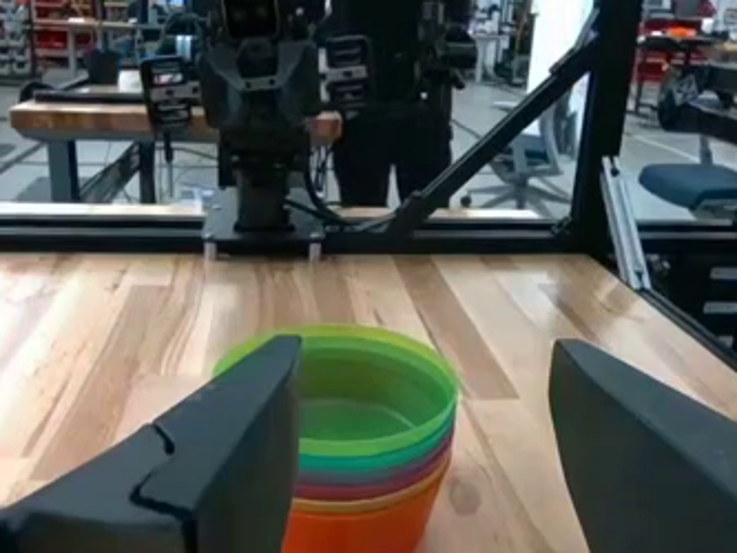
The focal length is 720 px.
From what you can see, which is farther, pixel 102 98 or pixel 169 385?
pixel 102 98

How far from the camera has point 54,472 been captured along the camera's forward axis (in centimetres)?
39.7

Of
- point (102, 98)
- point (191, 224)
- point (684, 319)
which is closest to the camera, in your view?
point (684, 319)

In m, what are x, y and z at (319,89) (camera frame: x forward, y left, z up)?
(0.586, 0.040, 0.155)

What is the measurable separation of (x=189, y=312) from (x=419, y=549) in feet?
1.06

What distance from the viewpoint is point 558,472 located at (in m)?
0.42

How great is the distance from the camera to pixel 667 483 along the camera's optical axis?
0.07 metres

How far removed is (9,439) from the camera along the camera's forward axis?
1.391 ft

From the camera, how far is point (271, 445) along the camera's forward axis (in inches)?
3.39

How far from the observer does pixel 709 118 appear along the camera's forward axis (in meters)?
0.92

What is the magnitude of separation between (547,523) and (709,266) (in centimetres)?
57.0

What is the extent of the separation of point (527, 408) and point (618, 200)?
14.47 inches

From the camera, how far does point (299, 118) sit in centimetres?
59.0

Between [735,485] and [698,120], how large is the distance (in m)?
1.00

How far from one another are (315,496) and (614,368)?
0.768ft

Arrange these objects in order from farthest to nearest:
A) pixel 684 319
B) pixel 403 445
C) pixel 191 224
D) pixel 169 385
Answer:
pixel 191 224 > pixel 684 319 > pixel 169 385 > pixel 403 445

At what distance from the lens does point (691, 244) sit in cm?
83.0

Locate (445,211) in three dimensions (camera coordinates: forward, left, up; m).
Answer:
(0.855, -0.093, 0.079)

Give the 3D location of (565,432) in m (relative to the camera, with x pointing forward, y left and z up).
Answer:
(0.099, -0.027, -0.021)

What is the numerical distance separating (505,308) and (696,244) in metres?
0.32

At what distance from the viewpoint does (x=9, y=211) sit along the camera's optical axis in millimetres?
797

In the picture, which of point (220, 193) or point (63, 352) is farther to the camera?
point (220, 193)

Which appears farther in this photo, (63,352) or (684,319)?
(684,319)
